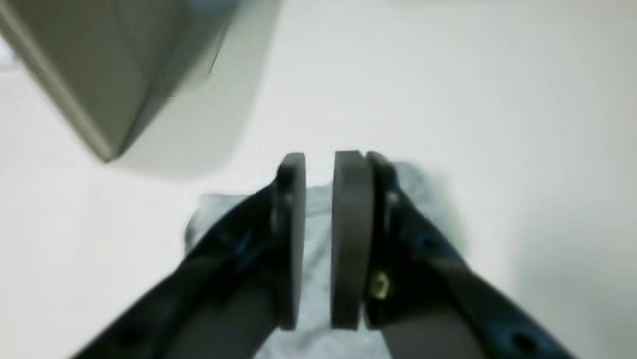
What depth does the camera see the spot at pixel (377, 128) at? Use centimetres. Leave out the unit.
37.6
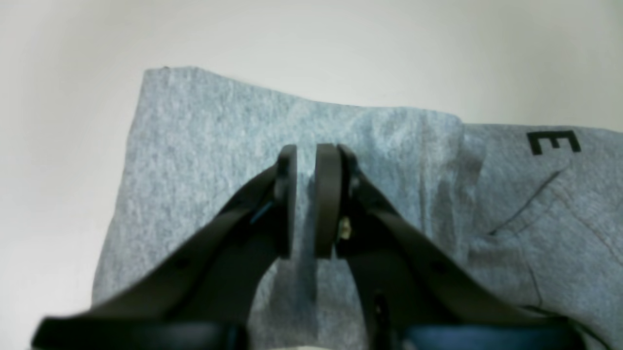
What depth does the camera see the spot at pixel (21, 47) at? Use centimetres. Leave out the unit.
16.8
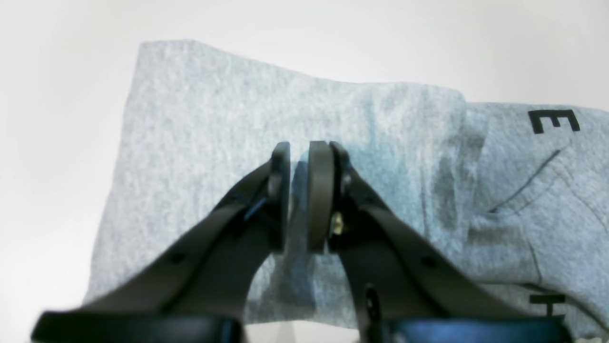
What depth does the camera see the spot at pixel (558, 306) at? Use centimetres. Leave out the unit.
16.2
